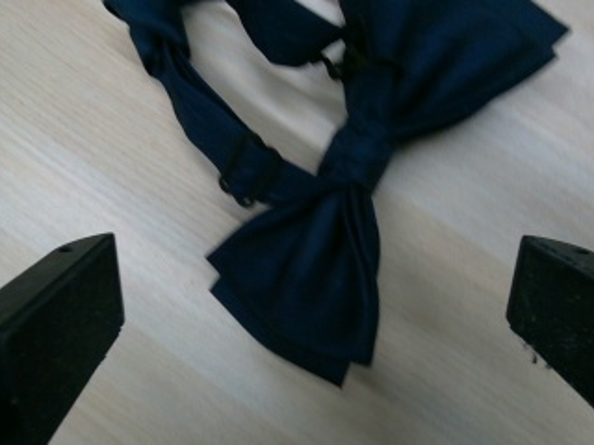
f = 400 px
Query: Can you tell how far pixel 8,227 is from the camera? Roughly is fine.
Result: 5in
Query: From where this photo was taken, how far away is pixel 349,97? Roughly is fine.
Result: 5in
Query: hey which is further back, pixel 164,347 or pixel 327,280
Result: pixel 164,347
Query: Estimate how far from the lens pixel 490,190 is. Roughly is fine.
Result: 5in
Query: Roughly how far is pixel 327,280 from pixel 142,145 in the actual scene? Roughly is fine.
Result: 3in
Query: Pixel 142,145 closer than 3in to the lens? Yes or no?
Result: no
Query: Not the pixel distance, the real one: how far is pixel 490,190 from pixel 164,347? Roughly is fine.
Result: 5in
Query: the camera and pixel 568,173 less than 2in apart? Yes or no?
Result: no
